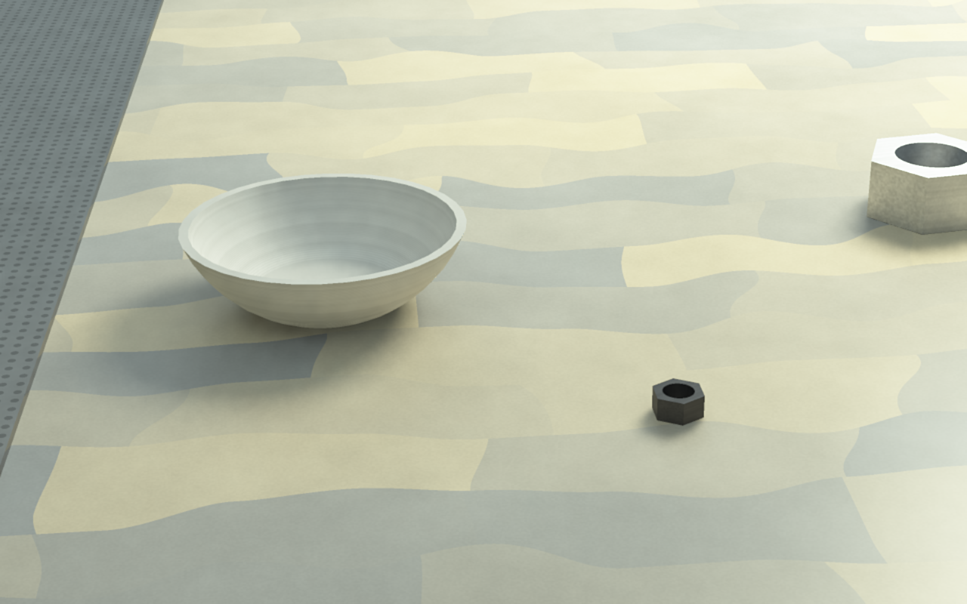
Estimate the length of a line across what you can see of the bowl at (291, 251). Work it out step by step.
Physical size ≈ 7.9 cm
Edges: (184, 251), (454, 251)
Size in pixels = 454 − 184 = 270 px
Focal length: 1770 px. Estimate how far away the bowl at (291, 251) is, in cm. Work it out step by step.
Distance = focal length × physical size ÷ size in pixels = 1770 × 7.9 ÷ 270 = 51.8 cm
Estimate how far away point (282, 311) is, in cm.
50.9
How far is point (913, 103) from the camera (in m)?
0.709
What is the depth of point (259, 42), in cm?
79.6
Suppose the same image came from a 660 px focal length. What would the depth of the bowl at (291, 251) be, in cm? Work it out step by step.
Distance = focal length × physical size ÷ size in pixels = 660 × 7.9 ÷ 270 = 19.3 cm
